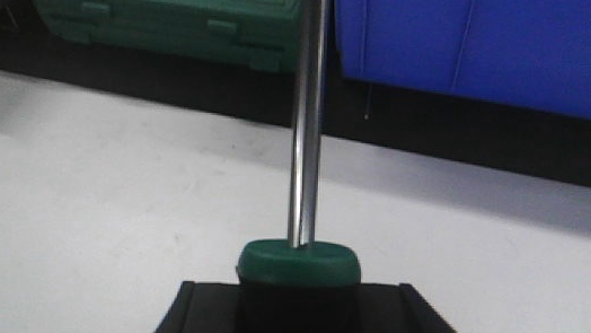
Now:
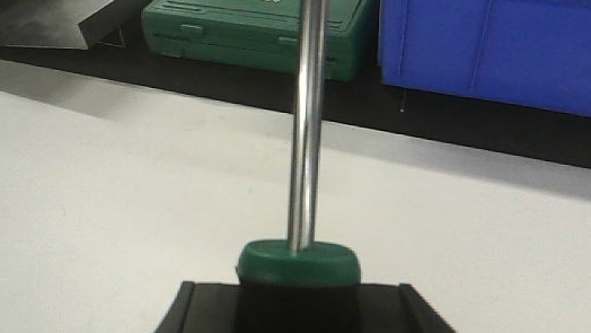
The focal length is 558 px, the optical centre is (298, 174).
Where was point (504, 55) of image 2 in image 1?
[496, 48]
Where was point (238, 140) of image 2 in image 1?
[164, 158]
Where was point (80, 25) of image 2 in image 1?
out of view
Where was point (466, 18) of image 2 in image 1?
[447, 2]
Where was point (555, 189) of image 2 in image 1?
[556, 219]
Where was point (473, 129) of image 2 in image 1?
[455, 136]
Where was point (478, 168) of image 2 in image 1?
[462, 191]
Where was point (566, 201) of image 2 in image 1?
[570, 238]
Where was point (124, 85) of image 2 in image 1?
[24, 78]
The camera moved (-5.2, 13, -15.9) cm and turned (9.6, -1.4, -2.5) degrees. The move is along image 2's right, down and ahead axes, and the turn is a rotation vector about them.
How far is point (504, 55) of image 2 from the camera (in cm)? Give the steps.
Match in image 1: (496, 48)
Lens distortion: small
Without the rotation = (496, 48) rotated by (-9.6, 1.4, 2.5) degrees = (510, 152)
Parallax in y = 152 - 55 = 97 px
Pixels from centre = 152 - 174 = -22 px
Depth = (focal length * move down - pixels from centre * move ahead) / parallax = (558 * 13 - (-22) * (-15.9)) / 97 = (7254 - 349.8) / 97 = 6904.2 / 97 = 71.2 cm
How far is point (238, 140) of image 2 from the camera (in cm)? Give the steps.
Match in image 1: (164, 158)
Lens distortion: small
Without the rotation = (164, 158) rotated by (-9.6, 1.4, 2.5) degrees = (176, 246)
Parallax in y = 246 - 140 = 106 px
Pixels from centre = 246 - 174 = 72 px
Depth = (focal length * move down - pixels from centre * move ahead) / parallax = (558 * 13 - 72 * (-15.9)) / 106 = (7254 - (-1144.8)) / 106 = 8398.8 / 106 = 79.2 cm
